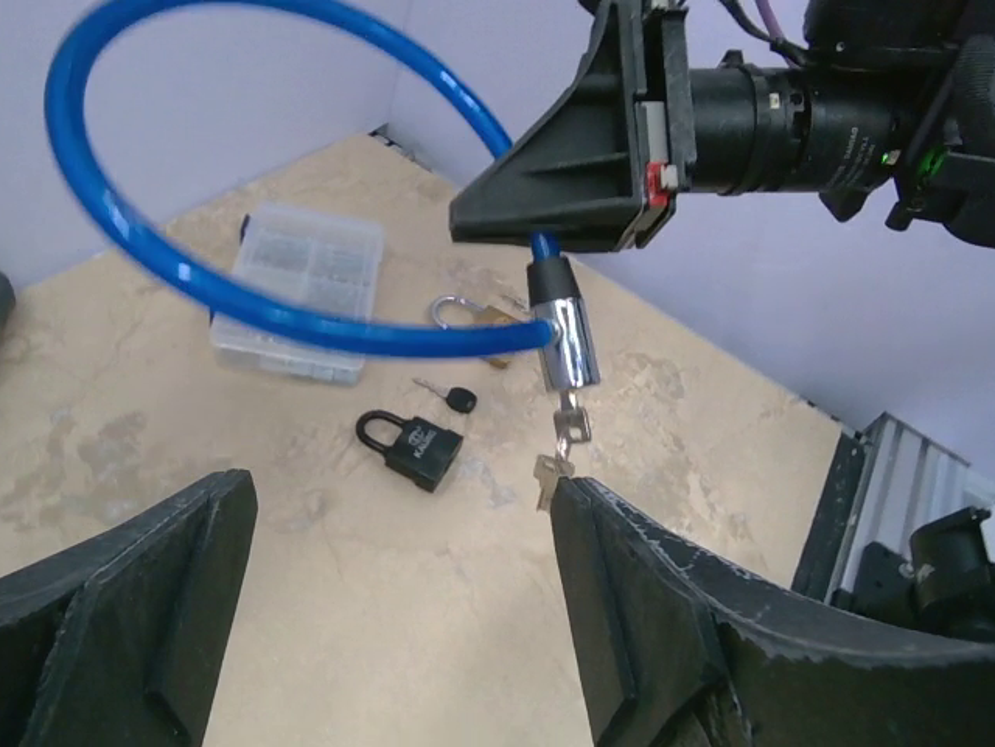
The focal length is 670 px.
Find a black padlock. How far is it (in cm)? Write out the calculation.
Location: (420, 455)
Opposite edges: (389, 468), (418, 418)
Apparent size = sqrt((418 - 389)^2 + (468 - 418)^2) = 58 px
True size: about 5.1 cm
Depth = focal length * true size / apparent size = 670 * 5.1 / 58 = 58.9 cm
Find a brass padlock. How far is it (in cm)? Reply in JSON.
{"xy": [467, 304], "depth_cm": 72.8}
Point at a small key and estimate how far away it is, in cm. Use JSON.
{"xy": [462, 400], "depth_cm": 63.4}
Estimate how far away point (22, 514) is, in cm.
48.0
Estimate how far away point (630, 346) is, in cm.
74.8
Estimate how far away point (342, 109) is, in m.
0.861
